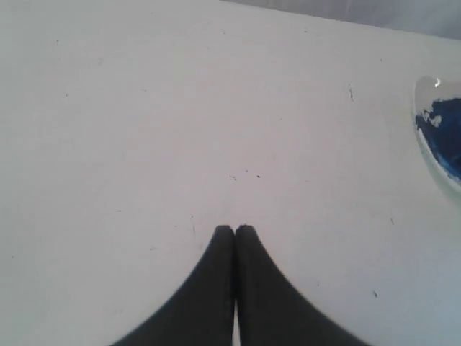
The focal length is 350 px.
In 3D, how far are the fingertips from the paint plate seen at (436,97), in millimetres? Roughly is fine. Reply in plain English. The gap is 415 millimetres.
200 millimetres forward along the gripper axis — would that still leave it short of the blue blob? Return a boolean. true
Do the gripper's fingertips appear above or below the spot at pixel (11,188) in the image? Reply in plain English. In the image, the gripper's fingertips are below the spot at pixel (11,188).
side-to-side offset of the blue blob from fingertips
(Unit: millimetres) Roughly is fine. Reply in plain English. Best guess: 225 millimetres right.
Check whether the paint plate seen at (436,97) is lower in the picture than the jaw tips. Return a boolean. False.
